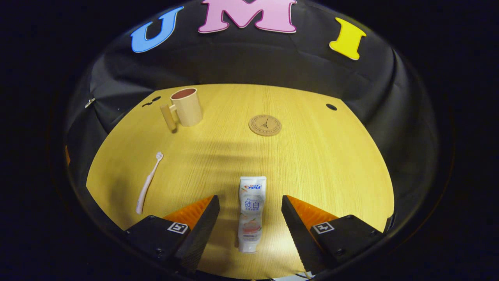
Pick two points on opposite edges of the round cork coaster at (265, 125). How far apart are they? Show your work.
Real size: about 9.9 cm
Edge pixels: (248, 125), (281, 125)
Size in pixels = 281 - 248 = 33 px
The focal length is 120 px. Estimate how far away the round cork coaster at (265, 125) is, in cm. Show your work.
Depth = focal length * real size / size in pixels = 120 * 9.9 / 33 = 36.0 cm
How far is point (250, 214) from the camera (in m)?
0.174
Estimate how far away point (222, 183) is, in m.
0.232
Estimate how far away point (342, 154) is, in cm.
28.5
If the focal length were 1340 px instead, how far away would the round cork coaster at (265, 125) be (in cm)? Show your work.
Depth = focal length * real size / size in pixels = 1340 * 9.9 / 33 = 402.0 cm
